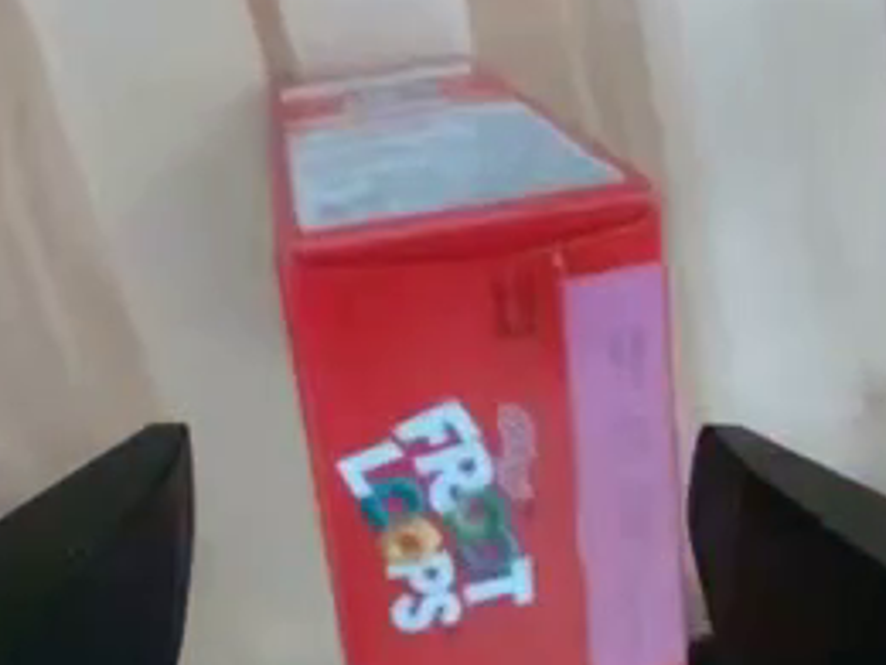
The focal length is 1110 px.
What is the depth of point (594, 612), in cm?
13.2
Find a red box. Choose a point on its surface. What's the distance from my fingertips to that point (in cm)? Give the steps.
Where the fingertips would meet: at (452, 474), depth ≈ 10.9 cm
Red box: at (465, 230), depth ≈ 11.8 cm
Forward = object depth - fingertip depth = 11.8 - 10.9 = 0.9 cm
Right of the fingertips ≈ 0.2 cm
Down from the fingertips ≈ -2.4 cm
Distance = sqrt(forward^2 + right^2 + down^2) = sqrt(0.9^2 + 0.2^2 + (-2.4)^2) = 2.6 cm
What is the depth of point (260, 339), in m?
0.248
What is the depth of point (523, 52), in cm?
23.4
